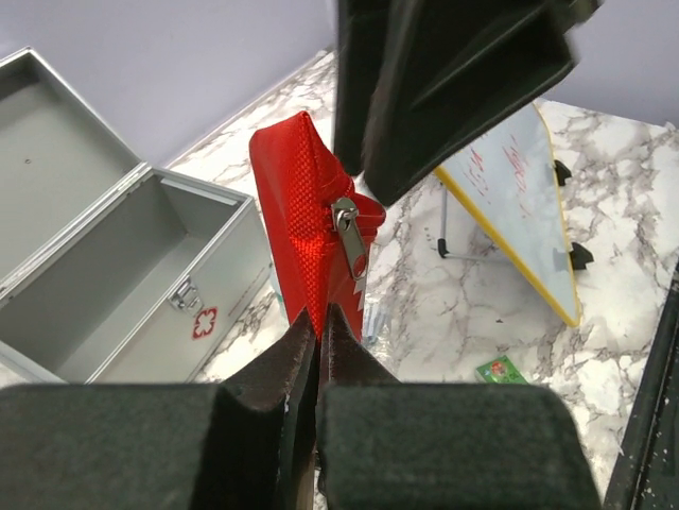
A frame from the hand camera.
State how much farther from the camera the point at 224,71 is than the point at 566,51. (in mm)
The distance from the camera to the point at 224,71 exceeds that to the point at 566,51 by 603 mm.

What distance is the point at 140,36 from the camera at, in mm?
The point at 140,36 appears at a camera distance of 589 mm.

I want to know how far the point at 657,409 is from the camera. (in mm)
From the viewpoint of this photo, the point at 657,409 is 384 mm away.

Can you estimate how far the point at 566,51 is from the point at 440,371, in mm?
The 3D distance between the point at 440,371 and the point at 566,51 comes to 347 mm.

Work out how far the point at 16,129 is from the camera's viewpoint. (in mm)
The distance from the camera to the point at 16,129 is 446 mm.

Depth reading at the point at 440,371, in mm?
As far as I can tell, the point at 440,371 is 427 mm from the camera.

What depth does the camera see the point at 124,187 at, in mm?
The distance between the camera and the point at 124,187 comes out to 478 mm.

